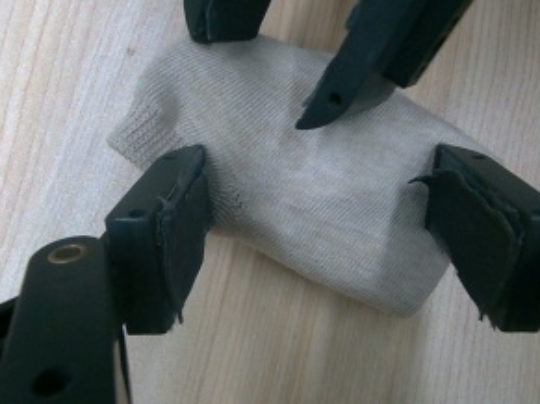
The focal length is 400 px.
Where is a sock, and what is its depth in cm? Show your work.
Position in the image: (307, 189)
Edges: (142, 76), (424, 221)
Size in pixels = √((424 - 142)² + (221 - 76)²) = 317 px
True size ≈ 7.1 cm
Depth = focal length × true size / size in pixels = 400 × 7.1 / 317 = 9.0 cm
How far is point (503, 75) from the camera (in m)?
0.132
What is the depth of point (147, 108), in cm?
8.7
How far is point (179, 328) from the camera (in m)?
0.117
